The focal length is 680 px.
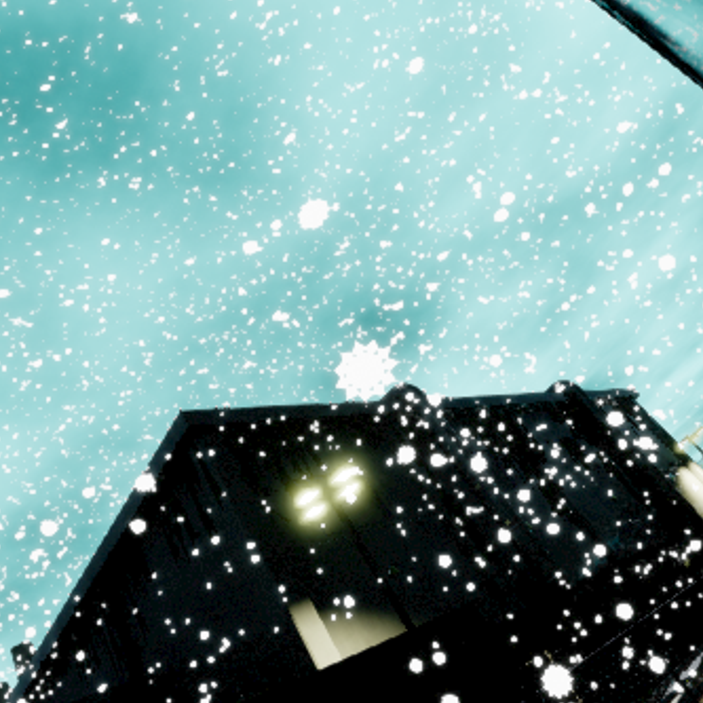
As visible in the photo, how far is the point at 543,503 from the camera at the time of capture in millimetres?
35042

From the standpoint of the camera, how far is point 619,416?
6.57 metres

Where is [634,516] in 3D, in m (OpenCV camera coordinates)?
(16.52, 9.68, 39.65)

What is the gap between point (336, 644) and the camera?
21457mm

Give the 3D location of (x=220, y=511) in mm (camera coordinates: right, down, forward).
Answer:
(-4499, 5557, 23335)

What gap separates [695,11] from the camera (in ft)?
4.39

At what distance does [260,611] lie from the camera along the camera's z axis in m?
22.5

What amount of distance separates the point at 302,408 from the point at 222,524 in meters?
6.07

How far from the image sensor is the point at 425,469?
30563 mm

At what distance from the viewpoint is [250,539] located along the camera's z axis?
2219 cm

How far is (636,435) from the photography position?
50.1 metres

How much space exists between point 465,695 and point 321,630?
9646mm

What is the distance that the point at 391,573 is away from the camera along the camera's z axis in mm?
24956

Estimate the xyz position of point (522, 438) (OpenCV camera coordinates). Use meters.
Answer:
(9.47, 4.85, 37.52)

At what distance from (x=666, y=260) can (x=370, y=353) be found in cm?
573

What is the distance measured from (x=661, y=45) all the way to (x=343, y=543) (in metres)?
23.8
